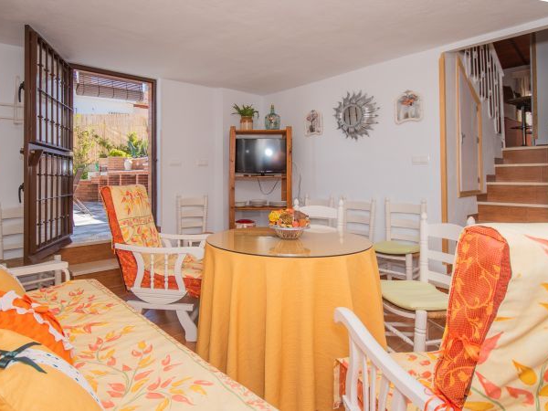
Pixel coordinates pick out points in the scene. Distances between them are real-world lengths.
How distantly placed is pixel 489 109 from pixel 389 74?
1.71 m

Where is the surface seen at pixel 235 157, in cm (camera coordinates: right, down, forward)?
(-54, -67, 507)

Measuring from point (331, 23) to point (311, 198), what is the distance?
8.01 ft

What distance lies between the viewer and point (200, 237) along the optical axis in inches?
117

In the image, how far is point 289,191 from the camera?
193 inches

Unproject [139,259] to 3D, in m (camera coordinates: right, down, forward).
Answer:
(-0.91, 0.37, 2.46)

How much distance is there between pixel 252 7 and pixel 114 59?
2033mm

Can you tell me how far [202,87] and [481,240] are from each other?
5077 millimetres

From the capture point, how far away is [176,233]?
4.97m

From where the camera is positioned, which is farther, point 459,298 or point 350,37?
point 350,37

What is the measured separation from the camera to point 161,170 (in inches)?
191

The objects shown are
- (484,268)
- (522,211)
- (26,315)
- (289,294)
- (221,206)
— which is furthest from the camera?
(221,206)

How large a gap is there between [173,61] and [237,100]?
4.86ft

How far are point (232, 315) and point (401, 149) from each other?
3.09 meters

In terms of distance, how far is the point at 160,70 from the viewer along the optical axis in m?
4.49

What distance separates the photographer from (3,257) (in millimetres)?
3335

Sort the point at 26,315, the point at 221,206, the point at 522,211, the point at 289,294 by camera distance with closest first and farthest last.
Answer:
the point at 26,315, the point at 289,294, the point at 522,211, the point at 221,206

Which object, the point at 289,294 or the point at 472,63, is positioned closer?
the point at 289,294

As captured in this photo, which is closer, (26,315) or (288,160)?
(26,315)

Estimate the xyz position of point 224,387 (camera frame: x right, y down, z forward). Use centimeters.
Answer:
(-15, 54, 109)

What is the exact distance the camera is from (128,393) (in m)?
1.09

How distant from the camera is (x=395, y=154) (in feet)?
13.7

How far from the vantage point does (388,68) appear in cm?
418
